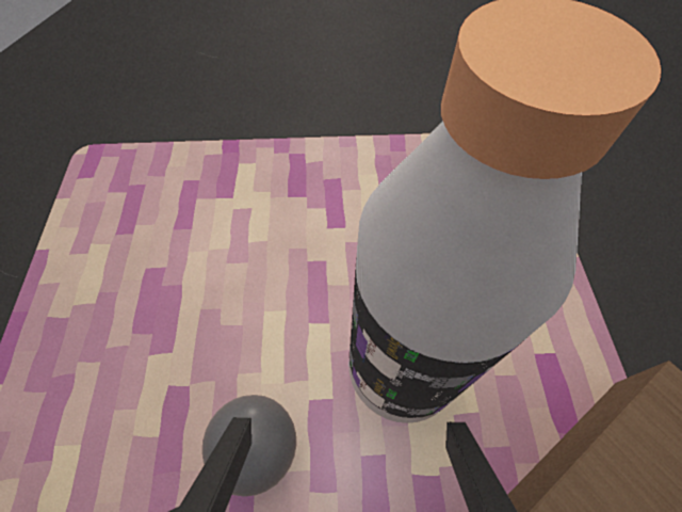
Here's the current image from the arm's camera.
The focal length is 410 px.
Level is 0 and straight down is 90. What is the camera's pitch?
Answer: 60 deg
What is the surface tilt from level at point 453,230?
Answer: 66 deg
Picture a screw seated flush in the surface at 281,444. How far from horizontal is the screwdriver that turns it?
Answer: 38 deg
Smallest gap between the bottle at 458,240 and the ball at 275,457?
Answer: 3.3 centimetres
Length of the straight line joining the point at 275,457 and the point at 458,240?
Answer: 12.6 centimetres
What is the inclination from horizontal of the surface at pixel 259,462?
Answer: 35 deg
